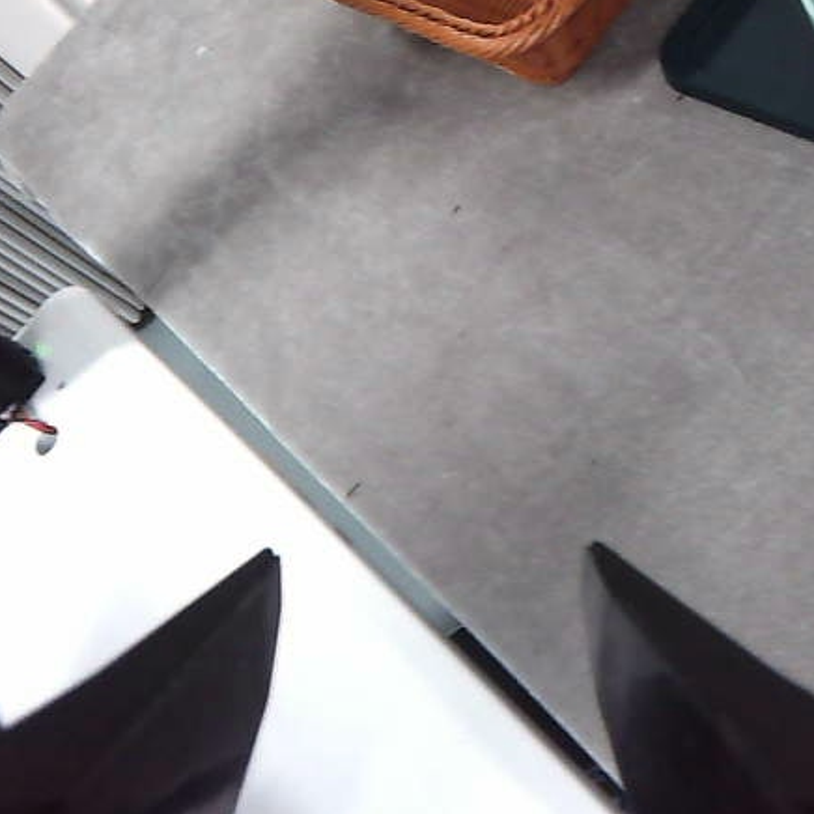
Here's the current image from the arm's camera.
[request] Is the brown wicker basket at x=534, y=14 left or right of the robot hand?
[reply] right
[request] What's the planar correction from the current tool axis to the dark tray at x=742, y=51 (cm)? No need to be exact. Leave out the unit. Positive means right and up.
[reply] (15, 7)
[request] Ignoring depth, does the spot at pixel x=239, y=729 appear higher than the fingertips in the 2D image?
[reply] No
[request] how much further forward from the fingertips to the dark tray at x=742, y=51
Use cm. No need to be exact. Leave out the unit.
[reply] 32
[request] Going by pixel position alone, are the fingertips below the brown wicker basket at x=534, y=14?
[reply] Yes
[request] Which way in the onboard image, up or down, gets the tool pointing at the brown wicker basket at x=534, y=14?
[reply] up
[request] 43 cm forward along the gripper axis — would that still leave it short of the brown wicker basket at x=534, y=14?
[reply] No
